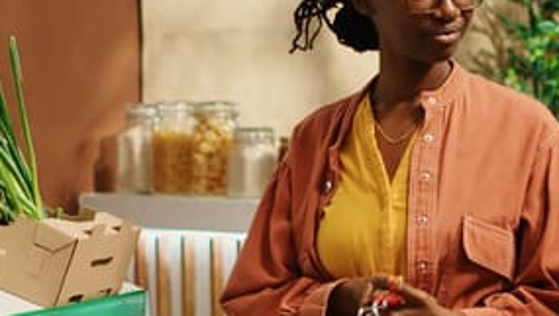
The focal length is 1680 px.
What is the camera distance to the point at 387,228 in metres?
2.71

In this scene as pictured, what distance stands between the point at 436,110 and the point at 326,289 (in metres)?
0.35

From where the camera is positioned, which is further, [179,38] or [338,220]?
[179,38]

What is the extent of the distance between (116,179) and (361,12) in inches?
105

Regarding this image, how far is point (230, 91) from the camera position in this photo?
584 cm

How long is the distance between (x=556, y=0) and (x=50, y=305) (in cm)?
345

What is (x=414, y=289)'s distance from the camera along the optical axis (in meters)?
2.54

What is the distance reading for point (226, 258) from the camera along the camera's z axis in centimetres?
504

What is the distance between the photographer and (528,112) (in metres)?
2.72

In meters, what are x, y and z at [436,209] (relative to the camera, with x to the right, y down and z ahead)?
(0.25, 0.08, 2.68)

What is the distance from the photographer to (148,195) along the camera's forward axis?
17.5ft

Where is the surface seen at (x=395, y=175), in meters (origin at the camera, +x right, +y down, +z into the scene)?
(0.19, 0.03, 2.76)

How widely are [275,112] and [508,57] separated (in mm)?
867

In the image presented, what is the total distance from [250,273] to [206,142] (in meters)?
2.34

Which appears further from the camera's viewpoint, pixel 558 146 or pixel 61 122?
pixel 61 122

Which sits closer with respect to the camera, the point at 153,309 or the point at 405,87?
the point at 405,87

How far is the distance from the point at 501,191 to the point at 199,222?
2.47m

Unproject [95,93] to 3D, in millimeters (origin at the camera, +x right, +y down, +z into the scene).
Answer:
(-609, -214, 5588)

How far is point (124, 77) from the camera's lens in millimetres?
5715

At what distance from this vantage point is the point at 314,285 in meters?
2.77

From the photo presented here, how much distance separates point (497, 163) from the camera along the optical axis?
269 cm
